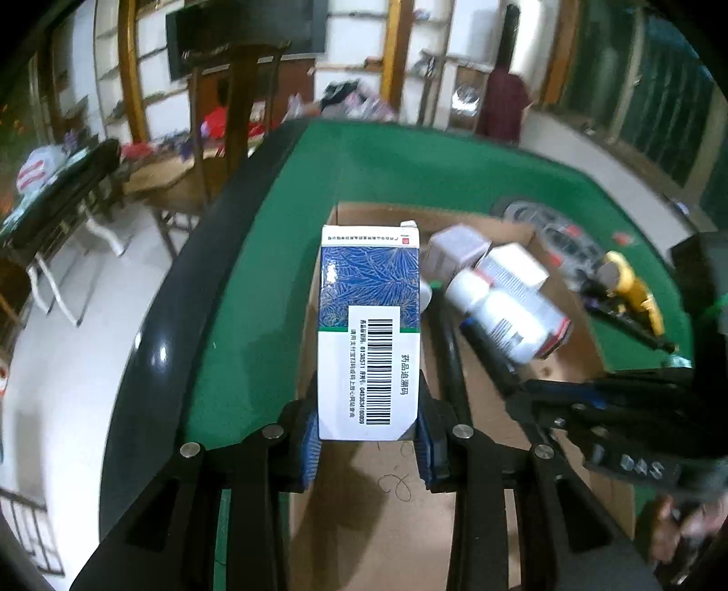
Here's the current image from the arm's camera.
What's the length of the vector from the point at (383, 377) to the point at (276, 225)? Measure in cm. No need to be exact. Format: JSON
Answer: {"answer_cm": 23}
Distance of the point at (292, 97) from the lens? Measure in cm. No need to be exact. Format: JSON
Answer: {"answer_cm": 139}
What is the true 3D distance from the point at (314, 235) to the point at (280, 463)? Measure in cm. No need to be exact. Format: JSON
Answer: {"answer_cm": 23}
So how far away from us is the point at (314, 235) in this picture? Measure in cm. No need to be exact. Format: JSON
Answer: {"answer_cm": 27}
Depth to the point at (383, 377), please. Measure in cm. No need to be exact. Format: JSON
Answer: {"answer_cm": 10}
